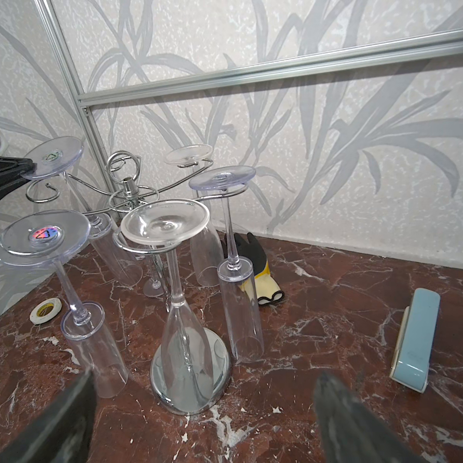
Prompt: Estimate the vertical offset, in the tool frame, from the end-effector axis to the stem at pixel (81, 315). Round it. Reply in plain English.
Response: It's 11 cm down.

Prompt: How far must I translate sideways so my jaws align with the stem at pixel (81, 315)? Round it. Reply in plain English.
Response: 13 cm left, more or less.

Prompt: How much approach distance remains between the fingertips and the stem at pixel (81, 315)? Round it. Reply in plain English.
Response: 15 cm forward.

